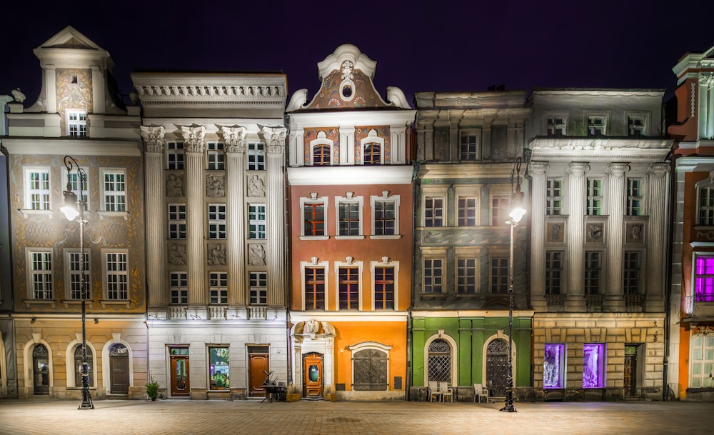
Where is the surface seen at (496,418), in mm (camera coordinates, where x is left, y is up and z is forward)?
(-6636, -9572, 16922)

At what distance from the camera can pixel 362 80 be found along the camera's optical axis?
20.8m

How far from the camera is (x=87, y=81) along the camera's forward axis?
68.0 ft

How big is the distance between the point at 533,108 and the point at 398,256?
11.7 meters

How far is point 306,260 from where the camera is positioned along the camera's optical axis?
21.1 meters

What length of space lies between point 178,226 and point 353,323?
11.8 meters

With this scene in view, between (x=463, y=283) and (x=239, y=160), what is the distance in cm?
1498

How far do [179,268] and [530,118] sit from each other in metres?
22.6

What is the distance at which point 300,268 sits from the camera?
21.0m

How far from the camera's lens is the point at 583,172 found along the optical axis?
67.4 ft

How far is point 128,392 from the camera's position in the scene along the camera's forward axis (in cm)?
2086

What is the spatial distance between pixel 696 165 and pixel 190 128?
29.2 m

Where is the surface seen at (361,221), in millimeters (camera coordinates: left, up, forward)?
(-274, -253, 21016)

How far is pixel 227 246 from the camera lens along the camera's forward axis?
826 inches

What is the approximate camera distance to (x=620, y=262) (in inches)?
814

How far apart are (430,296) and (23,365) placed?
24.3 meters

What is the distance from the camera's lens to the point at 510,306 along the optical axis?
1794 centimetres

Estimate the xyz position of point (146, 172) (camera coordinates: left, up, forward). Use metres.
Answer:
(12.30, 2.63, 20.81)
